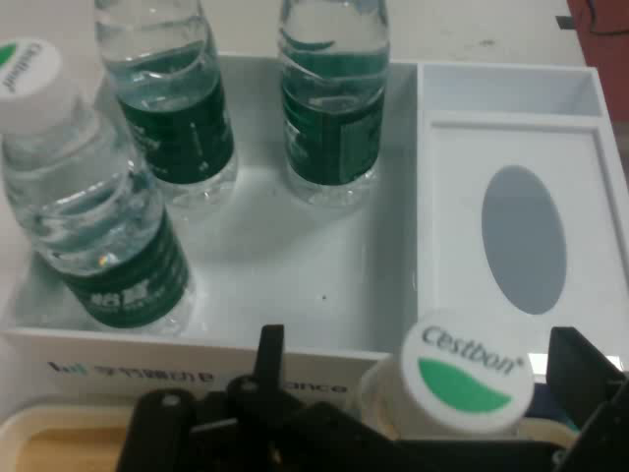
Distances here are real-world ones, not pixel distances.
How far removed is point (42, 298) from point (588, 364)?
257 mm

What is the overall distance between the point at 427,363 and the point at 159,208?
17.4cm

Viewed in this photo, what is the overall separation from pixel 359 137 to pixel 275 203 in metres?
0.090

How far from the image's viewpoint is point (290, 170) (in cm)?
39.0

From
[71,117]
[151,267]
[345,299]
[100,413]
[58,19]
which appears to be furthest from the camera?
[58,19]

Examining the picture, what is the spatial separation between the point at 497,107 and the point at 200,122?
0.617 feet

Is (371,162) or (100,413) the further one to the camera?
(371,162)

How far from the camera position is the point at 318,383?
292 mm

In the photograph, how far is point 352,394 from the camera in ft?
0.992

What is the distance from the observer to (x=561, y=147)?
13.26 inches

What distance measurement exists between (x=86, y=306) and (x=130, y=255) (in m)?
0.050

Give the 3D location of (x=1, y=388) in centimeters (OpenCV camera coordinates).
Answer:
(-17.8, 8.7, 34.1)

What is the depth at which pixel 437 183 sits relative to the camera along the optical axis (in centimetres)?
32.4

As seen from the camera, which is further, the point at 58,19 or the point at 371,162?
the point at 58,19

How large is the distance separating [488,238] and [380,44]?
0.114 meters

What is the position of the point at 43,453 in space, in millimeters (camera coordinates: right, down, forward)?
(-144, 116, 317)

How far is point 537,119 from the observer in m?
0.344

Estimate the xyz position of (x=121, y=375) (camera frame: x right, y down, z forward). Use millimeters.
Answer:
(-99, 72, 307)

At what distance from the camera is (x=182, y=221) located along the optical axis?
400 mm

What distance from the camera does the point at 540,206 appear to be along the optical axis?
314 mm

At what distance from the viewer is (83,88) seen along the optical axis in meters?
0.477

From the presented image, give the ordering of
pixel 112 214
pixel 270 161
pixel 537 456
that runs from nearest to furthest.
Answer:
pixel 537 456
pixel 112 214
pixel 270 161

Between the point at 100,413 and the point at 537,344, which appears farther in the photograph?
the point at 100,413
